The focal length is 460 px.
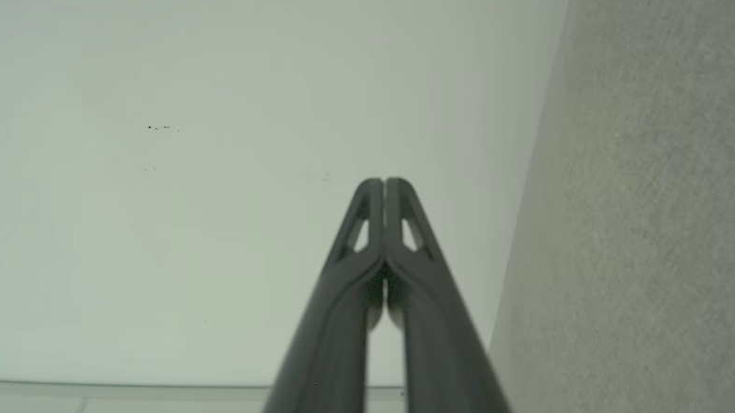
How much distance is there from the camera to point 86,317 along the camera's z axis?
0.93 meters

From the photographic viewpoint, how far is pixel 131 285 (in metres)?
0.88

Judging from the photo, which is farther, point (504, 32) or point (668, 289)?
point (504, 32)

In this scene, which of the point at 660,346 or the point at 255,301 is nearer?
the point at 660,346

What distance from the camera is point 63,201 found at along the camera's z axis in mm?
777

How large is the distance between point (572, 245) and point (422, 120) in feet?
1.24

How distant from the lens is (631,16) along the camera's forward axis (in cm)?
22.8

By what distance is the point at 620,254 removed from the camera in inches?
9.83

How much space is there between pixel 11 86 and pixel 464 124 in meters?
0.66

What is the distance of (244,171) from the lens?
0.73 m

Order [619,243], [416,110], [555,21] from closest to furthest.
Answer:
[619,243], [555,21], [416,110]

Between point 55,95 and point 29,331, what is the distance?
0.59m

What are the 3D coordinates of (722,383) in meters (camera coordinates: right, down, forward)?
(0.139, 0.070, 0.177)

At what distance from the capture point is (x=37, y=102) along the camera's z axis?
665mm

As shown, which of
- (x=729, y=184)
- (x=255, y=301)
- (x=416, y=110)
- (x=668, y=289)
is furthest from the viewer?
(x=255, y=301)

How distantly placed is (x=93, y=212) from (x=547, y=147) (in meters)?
0.75

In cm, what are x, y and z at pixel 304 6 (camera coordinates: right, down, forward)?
(-8.1, -25.5, 56.1)

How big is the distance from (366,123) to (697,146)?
506mm

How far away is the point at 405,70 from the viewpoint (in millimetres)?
607

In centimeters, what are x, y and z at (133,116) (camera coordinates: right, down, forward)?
(-34.8, -13.4, 67.5)

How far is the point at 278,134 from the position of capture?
0.68 meters

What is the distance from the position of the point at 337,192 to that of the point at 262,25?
0.28m

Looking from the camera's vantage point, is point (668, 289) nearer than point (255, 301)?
Yes
